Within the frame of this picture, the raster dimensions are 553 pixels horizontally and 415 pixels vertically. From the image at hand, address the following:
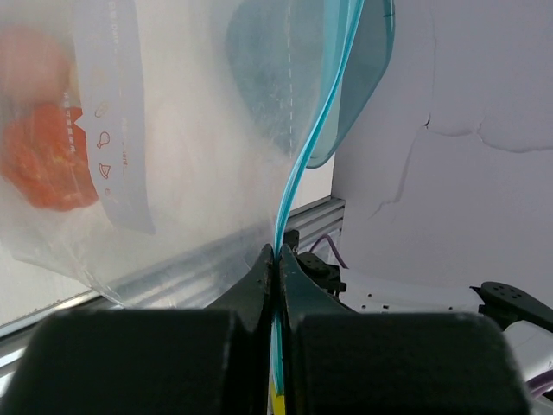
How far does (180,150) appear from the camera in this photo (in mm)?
389

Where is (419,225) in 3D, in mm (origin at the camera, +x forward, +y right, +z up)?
(716, 298, -32)

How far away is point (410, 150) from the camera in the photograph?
2.258 ft

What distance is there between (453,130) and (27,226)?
0.666 m

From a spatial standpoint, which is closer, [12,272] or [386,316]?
[386,316]

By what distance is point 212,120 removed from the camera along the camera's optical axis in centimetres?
41.7

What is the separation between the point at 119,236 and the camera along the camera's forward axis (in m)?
0.352

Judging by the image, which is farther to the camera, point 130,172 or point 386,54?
point 386,54

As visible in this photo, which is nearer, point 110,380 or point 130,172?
point 110,380

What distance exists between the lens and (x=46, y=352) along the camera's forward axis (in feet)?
0.107

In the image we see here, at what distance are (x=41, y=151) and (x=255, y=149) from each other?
10.88 inches

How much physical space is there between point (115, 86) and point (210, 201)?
0.182 meters

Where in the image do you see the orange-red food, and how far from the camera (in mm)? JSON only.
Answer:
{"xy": [47, 159], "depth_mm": 281}

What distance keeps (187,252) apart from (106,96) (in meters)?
0.209

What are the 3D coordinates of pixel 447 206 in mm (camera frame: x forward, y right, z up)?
(674, 336, 8)

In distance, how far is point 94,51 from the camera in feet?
0.953

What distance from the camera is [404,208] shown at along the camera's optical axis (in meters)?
0.727

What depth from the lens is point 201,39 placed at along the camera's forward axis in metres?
0.377
